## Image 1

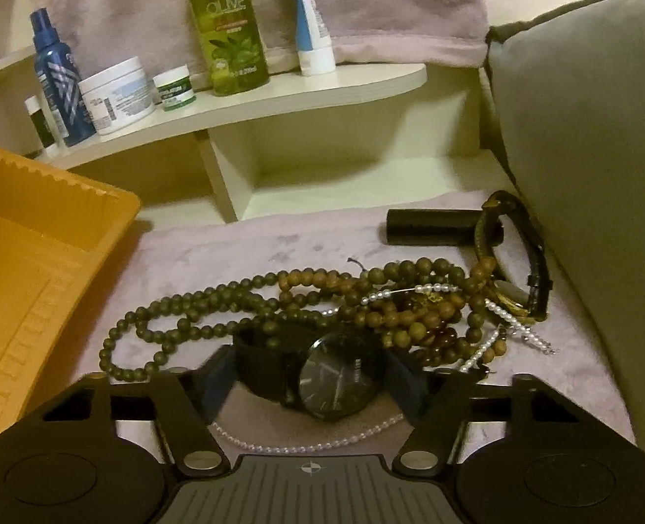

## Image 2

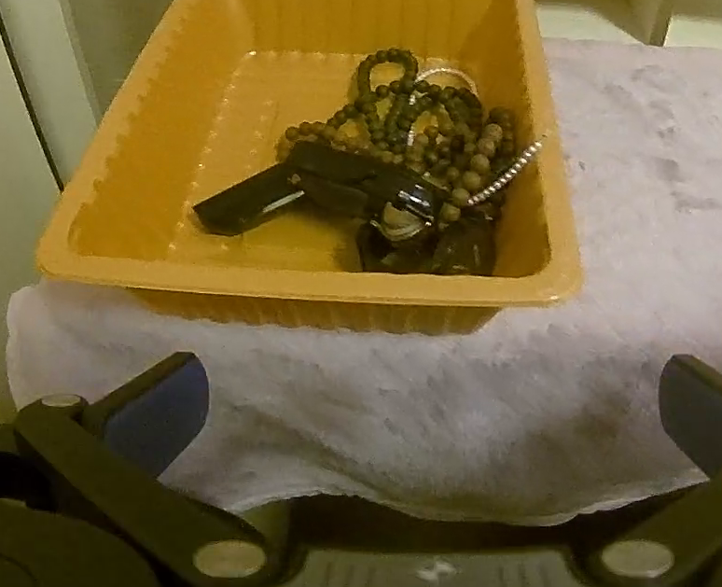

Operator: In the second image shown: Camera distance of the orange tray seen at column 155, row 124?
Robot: About 33.4cm.
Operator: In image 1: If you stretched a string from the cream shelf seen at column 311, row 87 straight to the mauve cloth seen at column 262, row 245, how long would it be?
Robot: About 11.8cm.
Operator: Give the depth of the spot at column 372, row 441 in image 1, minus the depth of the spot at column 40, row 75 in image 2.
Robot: -43.9cm.
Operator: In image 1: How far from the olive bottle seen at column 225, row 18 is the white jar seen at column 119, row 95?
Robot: About 11.4cm.
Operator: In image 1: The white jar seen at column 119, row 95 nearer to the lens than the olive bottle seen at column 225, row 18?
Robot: No.
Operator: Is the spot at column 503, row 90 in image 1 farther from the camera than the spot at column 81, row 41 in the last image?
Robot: No.
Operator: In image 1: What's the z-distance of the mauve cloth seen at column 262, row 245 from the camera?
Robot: About 26.5cm.
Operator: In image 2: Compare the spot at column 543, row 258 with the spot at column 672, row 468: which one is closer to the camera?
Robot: The spot at column 543, row 258.
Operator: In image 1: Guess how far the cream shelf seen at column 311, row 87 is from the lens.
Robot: About 23.4cm.
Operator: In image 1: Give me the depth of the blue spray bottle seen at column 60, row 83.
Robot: About 25.5cm.
